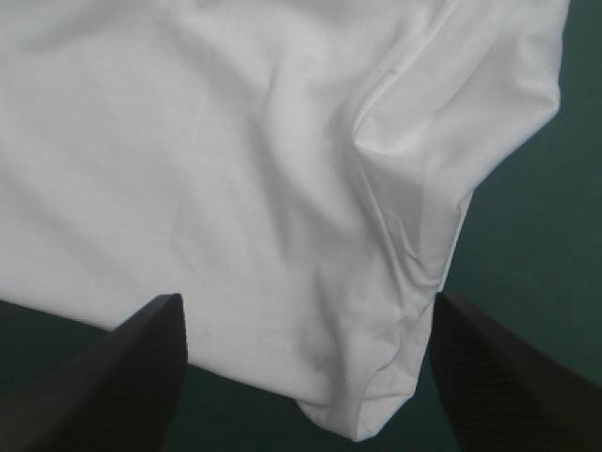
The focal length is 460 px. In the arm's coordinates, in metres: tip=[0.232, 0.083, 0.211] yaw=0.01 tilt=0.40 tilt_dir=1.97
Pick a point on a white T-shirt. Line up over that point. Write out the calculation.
White T-shirt: at (270, 160)
Spot straight below the gripper: (337, 269)
Offset right in the image ≈ -0.038 m
Offset up in the image ≈ 0.057 m
Image right, in the arm's axes = (cos(yaw), sin(yaw)) = (cos(0.01), sin(0.01)) = (1.000, 0.010)
Image up, in the arm's axes = (-sin(yaw), cos(yaw)) = (-0.010, 1.000)
Move = offset right × image right + offset up × image up = -0.038 × (1.000, 0.010) + 0.057 × (-0.010, 1.000) = (-0.039, 0.057) m
Target = tip + move = (0.232, 0.083) + (-0.039, 0.057) = (0.193, 0.140) m
Distance to move = √((-0.039)² + 0.057²) = 0.069 m
Already lined up (within 0.02 m)? 0.069 ≥ 0.02, so no
